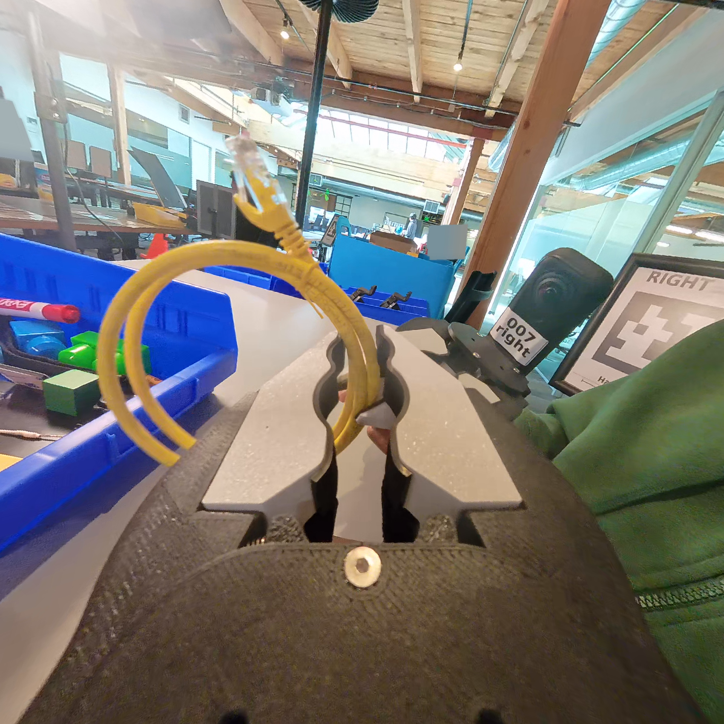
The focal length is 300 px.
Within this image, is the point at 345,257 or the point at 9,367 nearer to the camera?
the point at 9,367

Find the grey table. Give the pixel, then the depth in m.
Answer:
(266, 321), 0.540 m

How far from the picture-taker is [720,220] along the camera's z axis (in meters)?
2.736

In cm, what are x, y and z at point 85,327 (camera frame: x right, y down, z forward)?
(-28.4, -3.6, 31.1)

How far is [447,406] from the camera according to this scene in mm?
88

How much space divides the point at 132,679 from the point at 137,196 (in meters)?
5.210

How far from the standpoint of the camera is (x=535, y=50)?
3574 mm

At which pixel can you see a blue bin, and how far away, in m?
[117, 450], 0.184 m

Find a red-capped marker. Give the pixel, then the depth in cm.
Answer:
(59, 313), 29.1 cm

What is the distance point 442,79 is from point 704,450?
247.95 inches

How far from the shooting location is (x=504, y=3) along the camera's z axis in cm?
311.1

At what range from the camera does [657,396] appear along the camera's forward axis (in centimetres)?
27.8

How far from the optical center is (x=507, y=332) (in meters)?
0.239

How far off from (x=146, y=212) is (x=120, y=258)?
0.420 meters

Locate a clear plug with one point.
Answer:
(250,168)

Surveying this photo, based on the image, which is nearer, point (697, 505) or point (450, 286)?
point (697, 505)

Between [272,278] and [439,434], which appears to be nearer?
[439,434]

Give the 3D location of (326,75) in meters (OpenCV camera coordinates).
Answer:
(-0.574, -4.669, 4.945)

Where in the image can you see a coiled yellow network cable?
(110, 353)

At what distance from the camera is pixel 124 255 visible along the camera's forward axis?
7.005 feet

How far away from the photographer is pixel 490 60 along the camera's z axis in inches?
157.48

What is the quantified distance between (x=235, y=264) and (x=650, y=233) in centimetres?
338.1

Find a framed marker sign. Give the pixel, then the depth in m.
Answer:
(646, 325), 0.572 m
